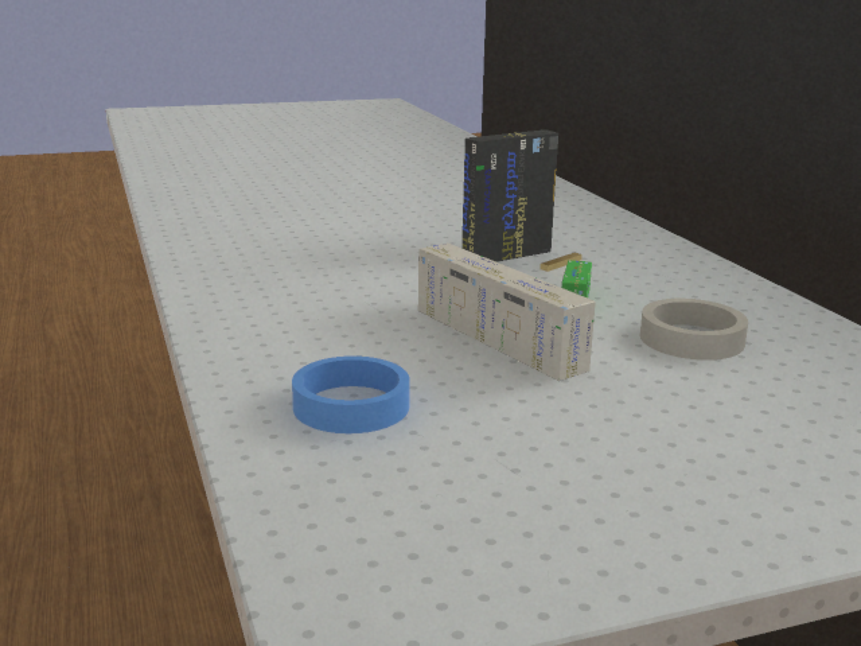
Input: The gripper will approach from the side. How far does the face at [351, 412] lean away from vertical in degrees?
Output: approximately 1 degree
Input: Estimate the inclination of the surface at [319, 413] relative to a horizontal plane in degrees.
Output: approximately 90 degrees
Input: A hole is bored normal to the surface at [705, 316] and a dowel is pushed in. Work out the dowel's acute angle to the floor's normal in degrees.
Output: approximately 90 degrees
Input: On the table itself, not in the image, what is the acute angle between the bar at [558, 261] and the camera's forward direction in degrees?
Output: approximately 44 degrees
